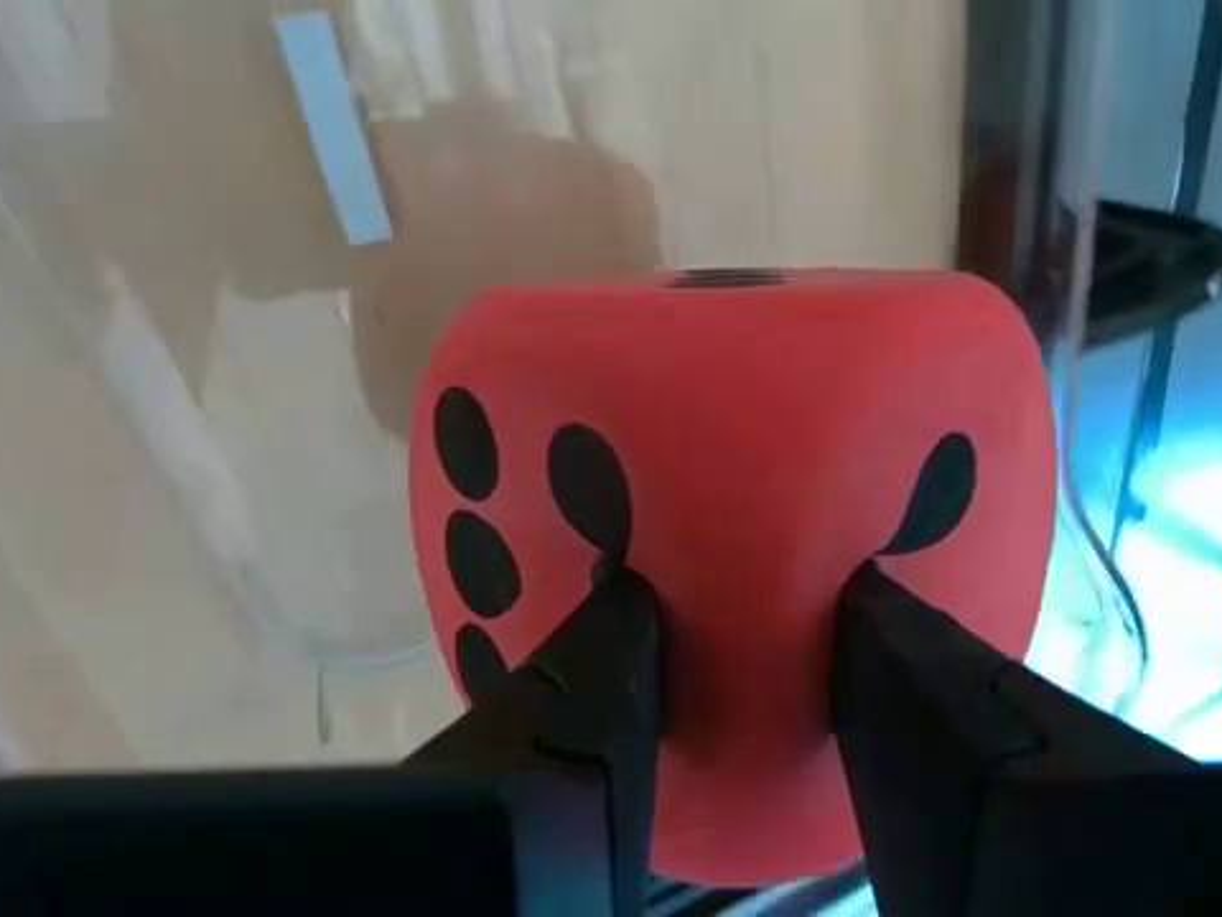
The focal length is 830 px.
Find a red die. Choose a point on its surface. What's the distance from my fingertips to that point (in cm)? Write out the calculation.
Where the fingertips would meet: at (747, 601), depth ≈ 10.9 cm
Red die: at (739, 485), depth ≈ 9.1 cm
Ahead = object depth − fingertip depth = 9.1 − 10.9 = -1.8 cm
Right of the fingertips ≈ -0.3 cm
Down from the fingertips ≈ -1.6 cm
Straight-line distance = √(ahead² + right² + down²) = √((-1.8)² + (-0.3)² + (-1.6)²) = 2.4 cm
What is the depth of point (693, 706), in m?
0.10
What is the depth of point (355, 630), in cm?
20.4
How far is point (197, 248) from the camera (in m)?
0.16
